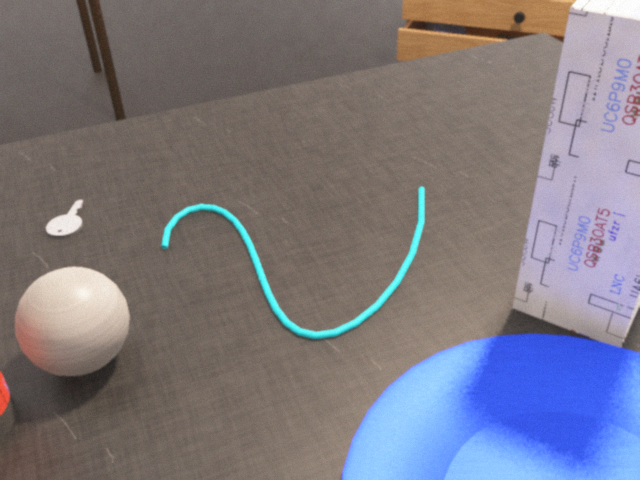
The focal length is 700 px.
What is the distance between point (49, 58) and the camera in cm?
238.4

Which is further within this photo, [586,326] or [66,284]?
[586,326]

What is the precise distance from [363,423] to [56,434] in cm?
17.9

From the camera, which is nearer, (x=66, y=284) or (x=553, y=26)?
(x=66, y=284)

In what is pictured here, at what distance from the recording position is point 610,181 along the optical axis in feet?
1.26

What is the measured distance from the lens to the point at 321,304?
48.4cm

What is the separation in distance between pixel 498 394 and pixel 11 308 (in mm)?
335

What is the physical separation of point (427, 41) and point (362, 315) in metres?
1.40

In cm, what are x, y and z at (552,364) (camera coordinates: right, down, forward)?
(14.0, 7.5, 41.9)

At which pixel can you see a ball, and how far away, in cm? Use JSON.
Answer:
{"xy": [72, 321], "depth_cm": 39.9}

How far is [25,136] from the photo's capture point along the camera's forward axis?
1.96 meters

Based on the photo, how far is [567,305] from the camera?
0.45 meters

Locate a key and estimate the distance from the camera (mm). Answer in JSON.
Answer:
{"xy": [66, 223], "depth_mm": 563}

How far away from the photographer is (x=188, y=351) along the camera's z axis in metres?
0.45

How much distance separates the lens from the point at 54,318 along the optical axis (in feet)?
1.30

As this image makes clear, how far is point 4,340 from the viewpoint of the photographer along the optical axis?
0.47 m

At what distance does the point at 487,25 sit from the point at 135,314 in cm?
144.3

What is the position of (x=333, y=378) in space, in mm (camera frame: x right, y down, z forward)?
(8, 86, 431)

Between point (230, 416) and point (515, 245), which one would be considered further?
point (515, 245)
